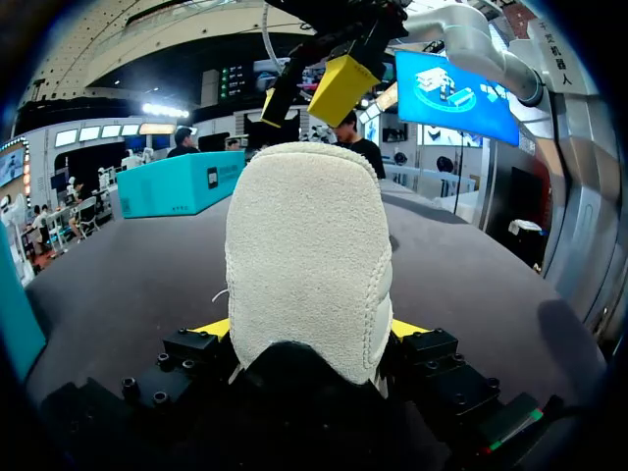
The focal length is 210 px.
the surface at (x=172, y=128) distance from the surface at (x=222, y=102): 1702 mm
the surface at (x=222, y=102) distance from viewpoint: 4479 mm
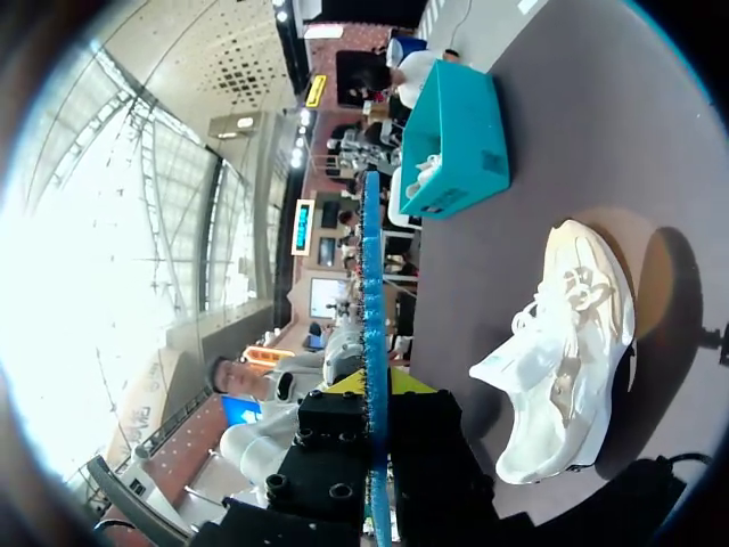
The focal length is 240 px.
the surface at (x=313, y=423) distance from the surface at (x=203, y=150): 7394 mm
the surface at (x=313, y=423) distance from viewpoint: 67 mm
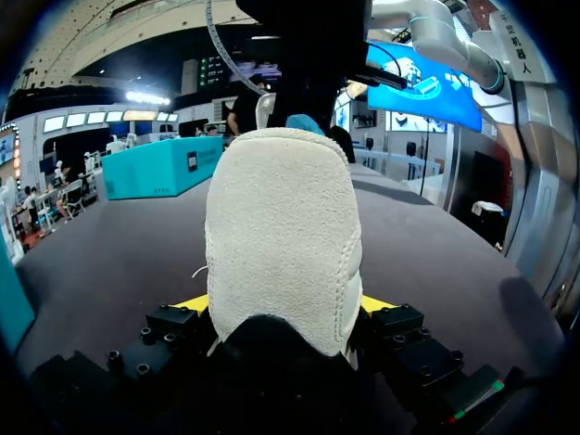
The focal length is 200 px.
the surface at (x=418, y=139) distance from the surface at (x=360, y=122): 2209 mm
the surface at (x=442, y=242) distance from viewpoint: 228 mm
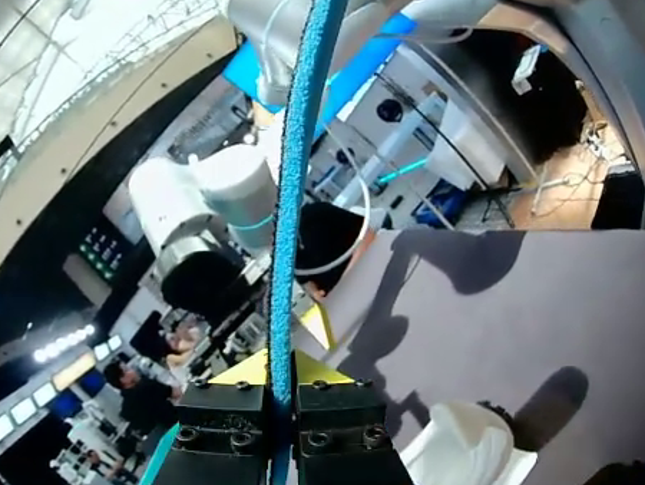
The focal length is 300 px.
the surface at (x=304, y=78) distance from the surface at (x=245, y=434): 92 mm
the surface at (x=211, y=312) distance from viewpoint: 287 mm
